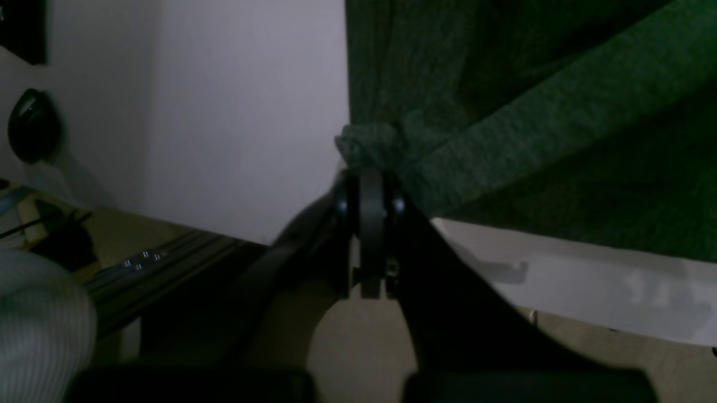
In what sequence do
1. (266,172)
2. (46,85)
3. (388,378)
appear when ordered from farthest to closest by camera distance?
1. (388,378)
2. (46,85)
3. (266,172)

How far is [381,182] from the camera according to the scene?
10.2 cm

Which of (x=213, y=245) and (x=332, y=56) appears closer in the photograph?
(x=332, y=56)

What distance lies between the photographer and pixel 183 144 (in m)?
0.274

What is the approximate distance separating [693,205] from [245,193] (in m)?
0.276

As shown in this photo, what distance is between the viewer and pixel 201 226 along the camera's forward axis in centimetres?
29.9

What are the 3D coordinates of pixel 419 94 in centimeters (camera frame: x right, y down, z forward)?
(3.0, -5.9, 16.3)

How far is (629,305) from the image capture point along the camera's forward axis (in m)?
0.160

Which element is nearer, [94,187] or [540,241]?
[540,241]

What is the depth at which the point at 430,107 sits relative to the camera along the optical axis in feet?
0.530

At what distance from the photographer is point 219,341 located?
2.06 inches

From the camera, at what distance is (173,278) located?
0.516 meters

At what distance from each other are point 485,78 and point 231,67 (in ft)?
0.582

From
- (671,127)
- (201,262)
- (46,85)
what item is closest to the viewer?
(671,127)

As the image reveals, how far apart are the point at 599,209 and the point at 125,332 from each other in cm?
57.7

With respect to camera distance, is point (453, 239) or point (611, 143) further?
point (453, 239)

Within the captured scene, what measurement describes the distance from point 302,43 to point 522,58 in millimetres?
125

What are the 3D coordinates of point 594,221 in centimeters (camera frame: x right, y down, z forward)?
(11.5, 0.8, 15.1)

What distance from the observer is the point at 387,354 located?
127.8 cm

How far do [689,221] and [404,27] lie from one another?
0.527ft

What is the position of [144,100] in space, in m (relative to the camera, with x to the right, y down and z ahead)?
(-0.203, -0.097, 0.279)

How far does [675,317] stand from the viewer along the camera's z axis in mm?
152

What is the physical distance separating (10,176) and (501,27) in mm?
698
